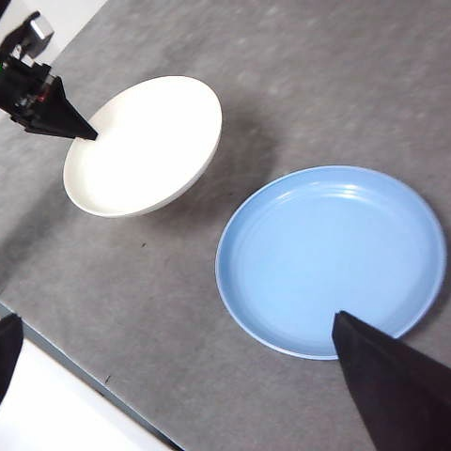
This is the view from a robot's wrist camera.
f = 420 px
the white plate @ (144, 144) left/right of gripper ... left
the blue plate @ (332, 259) left-right offset (cm) ... right by 14.6
fingertips to the white plate @ (144, 144) along approach axis (cm) ... 39.8
the blue plate @ (332, 259) distance to camera (cm) ... 40.3
